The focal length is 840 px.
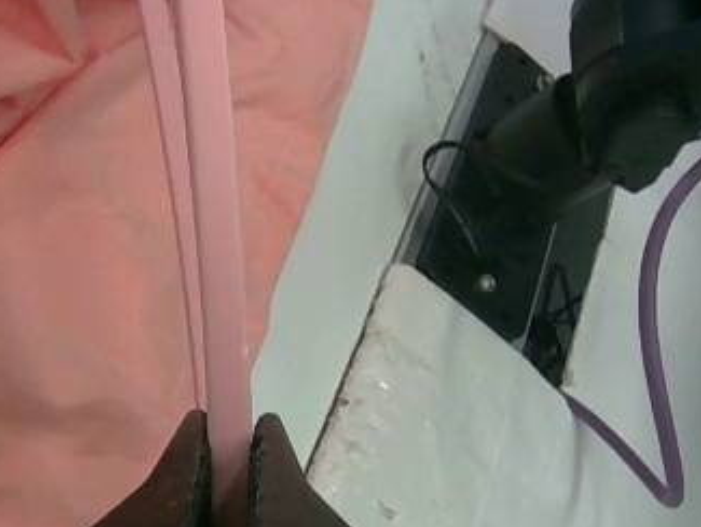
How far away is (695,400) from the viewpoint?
53.2 centimetres

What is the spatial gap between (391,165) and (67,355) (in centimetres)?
21.9

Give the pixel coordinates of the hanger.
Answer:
(193, 130)

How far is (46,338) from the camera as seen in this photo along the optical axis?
0.302m

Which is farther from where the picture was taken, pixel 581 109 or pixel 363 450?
pixel 581 109

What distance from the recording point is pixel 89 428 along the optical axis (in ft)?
0.993

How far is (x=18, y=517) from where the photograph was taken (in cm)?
27.2

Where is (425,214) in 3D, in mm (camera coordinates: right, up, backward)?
(40, 25, -463)

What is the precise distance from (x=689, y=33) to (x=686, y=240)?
0.828 ft

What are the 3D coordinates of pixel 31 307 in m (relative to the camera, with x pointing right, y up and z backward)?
(-0.118, -0.016, -0.301)

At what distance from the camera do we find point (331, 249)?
414 millimetres

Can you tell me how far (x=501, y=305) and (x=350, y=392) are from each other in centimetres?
12.0

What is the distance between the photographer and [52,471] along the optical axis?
0.287 m

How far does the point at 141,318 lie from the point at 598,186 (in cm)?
24.7

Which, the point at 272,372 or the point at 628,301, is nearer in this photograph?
the point at 272,372

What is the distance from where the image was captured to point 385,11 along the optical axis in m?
0.511

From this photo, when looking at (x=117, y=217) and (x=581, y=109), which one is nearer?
(x=117, y=217)

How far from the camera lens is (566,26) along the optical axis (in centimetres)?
60.6
